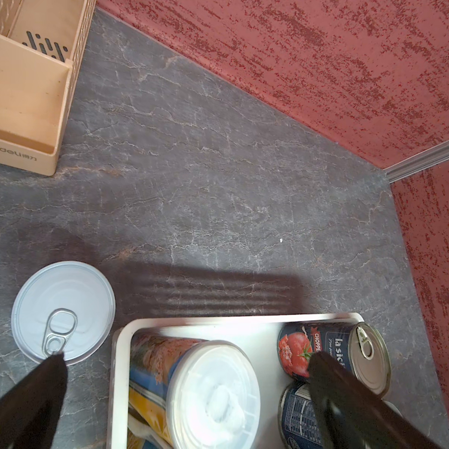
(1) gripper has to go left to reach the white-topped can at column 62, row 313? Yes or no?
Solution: yes
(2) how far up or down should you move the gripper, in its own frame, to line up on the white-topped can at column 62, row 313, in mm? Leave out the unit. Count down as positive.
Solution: 64
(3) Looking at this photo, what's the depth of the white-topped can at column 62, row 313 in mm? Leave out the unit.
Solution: 202
